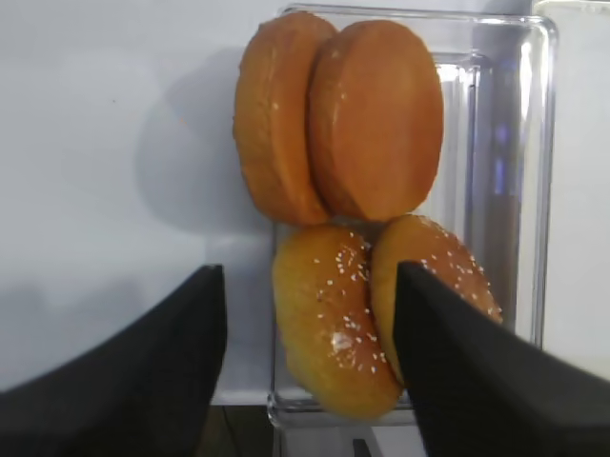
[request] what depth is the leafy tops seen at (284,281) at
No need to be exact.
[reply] I can't tell, because I don't see any leafy tops.
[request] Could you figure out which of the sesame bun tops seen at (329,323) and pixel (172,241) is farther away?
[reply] Pixel (172,241) is the farther one.
